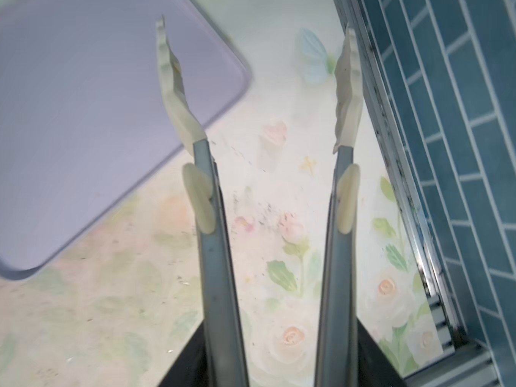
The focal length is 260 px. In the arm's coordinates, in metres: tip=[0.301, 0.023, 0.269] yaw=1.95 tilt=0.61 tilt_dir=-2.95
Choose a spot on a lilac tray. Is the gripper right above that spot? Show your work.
Lilac tray: at (38, 127)
Where the gripper would land: (248, 246)
Offset right in the picture: about -0.263 m
Offset up in the picture: about 0.145 m
Picture right, in the arm's axes = (cos(yaw), sin(yaw)) = (cos(1.95), sin(1.95)) = (-0.370, 0.929)
Picture up, in the arm's axes = (-sin(yaw), cos(yaw)) = (-0.929, -0.370)
Move = offset right * picture right + offset up * picture up = -0.263 * (-0.370, 0.929) + 0.145 * (-0.929, -0.370) = (-0.037, -0.298) m
New position = tip + move = (0.301, 0.023) + (-0.037, -0.298) = (0.264, -0.275) m
Length of the move = sqrt((-0.037)^2 + (-0.298)^2) = 0.300 m
Lined up (within 0.02 m)? 0.300 >= 0.02, so no
